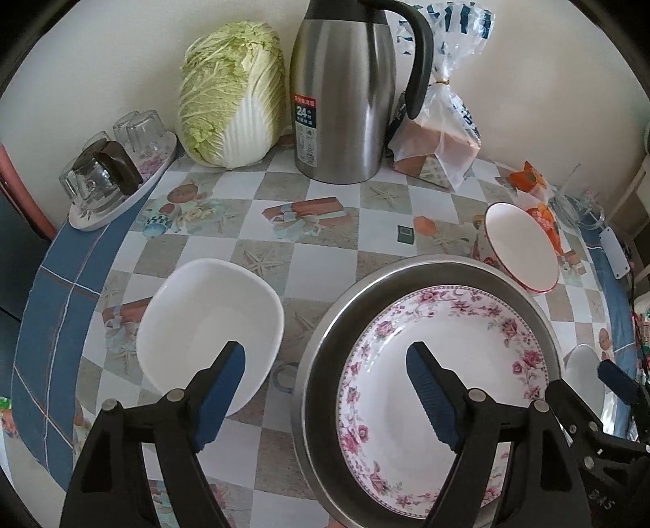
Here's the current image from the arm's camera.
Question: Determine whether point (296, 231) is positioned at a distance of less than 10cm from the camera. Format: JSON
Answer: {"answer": false}

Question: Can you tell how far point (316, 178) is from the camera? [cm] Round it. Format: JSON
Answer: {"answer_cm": 31}

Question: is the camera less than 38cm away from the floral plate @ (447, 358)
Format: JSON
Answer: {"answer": true}

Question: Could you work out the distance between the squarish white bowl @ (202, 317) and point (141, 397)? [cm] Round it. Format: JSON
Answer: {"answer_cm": 11}

